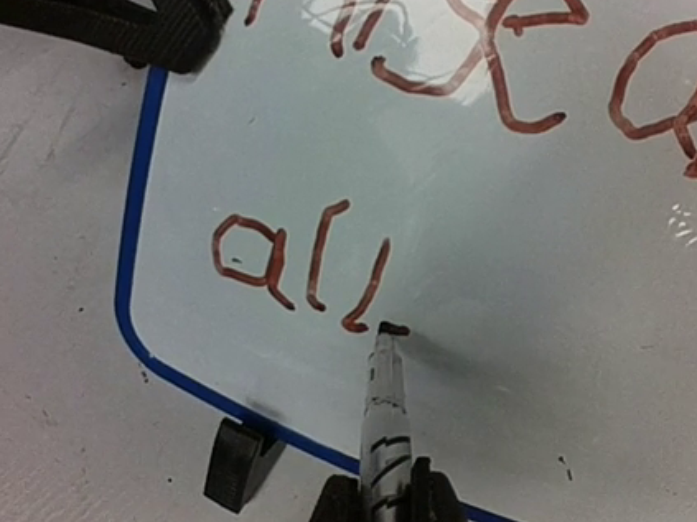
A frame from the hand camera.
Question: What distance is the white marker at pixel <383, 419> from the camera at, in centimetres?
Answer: Looks like 10.9 centimetres.

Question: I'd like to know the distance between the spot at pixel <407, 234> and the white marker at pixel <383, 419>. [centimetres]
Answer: Approximately 4.5 centimetres.

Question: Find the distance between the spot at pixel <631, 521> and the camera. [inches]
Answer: Roughly 5.6 inches from the viewpoint.

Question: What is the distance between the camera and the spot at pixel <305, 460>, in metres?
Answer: The camera is 0.190 metres from the spot at pixel <305, 460>.

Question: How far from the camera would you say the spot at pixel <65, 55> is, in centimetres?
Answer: I'd say 29.0 centimetres.

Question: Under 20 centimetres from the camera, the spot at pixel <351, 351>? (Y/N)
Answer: Y.

